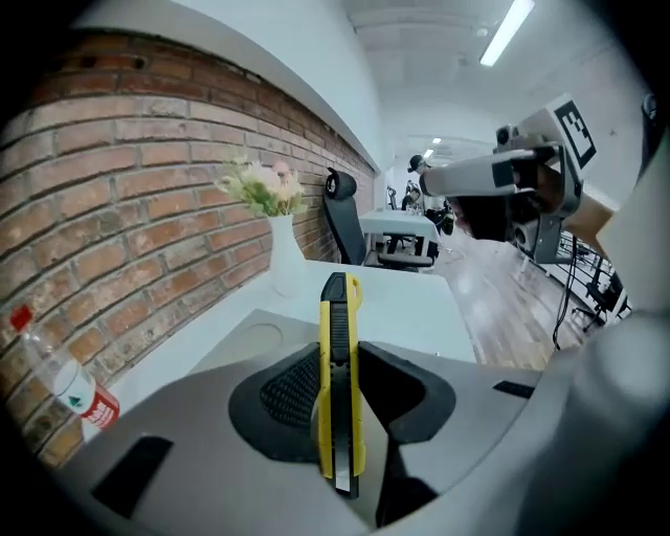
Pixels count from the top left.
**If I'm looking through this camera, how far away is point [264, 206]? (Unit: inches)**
About 11.4 inches.

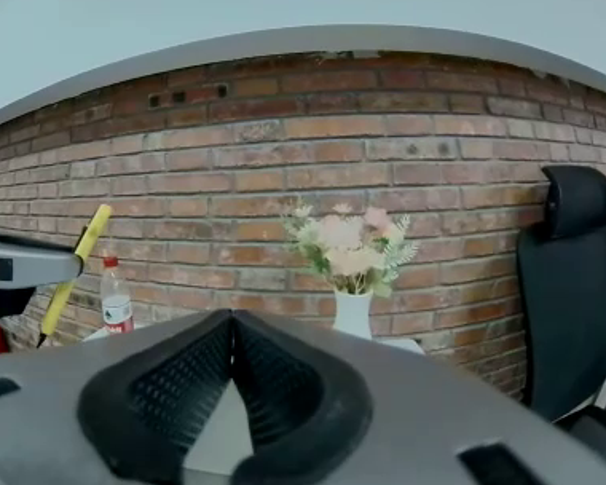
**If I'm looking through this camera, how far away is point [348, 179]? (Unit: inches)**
About 20.5 inches.

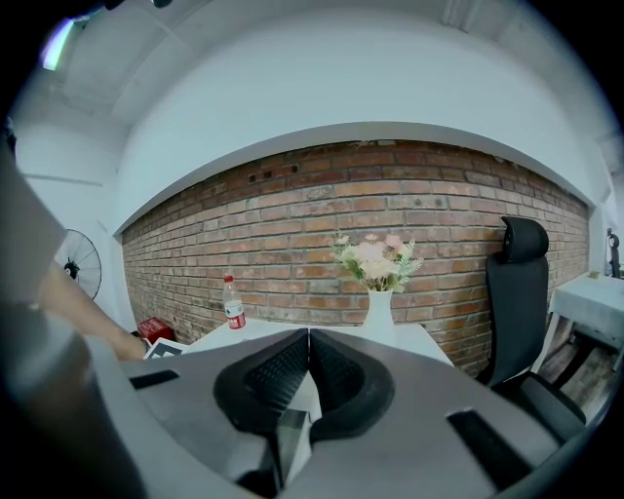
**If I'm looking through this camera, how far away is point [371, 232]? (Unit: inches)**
About 18.5 inches.

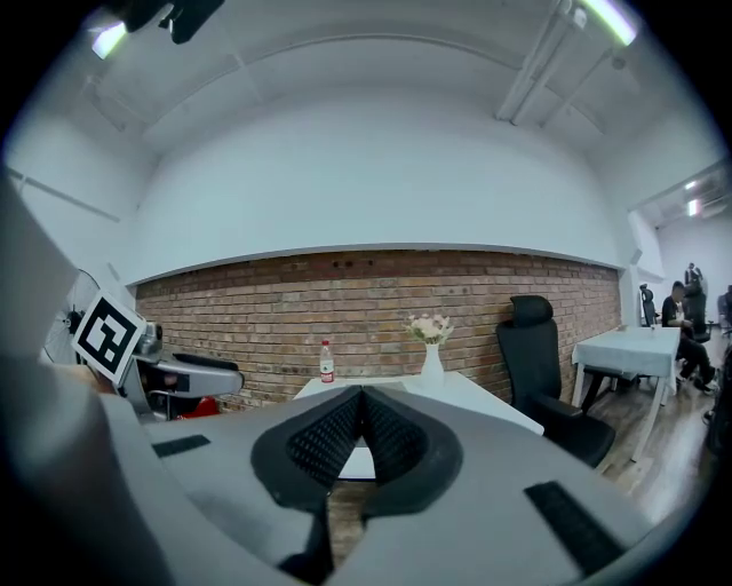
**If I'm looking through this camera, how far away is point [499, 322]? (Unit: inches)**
About 33.3 inches.

